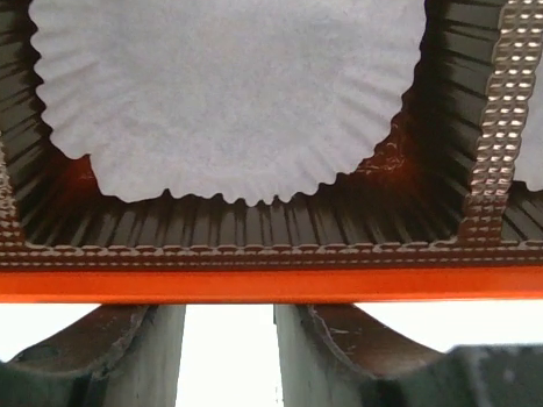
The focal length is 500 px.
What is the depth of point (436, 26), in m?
0.124
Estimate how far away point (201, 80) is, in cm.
13.7
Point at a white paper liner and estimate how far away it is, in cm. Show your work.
Location: (226, 40)
Endpoints: (41, 59), (418, 59)
Apparent size = 418 − 41 = 377 px
Real size ≈ 9.8 cm
Distance from the camera = focal length × real size ÷ apparent size = 500 × 9.8 ÷ 377 = 13.0 cm
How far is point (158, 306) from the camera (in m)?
0.098
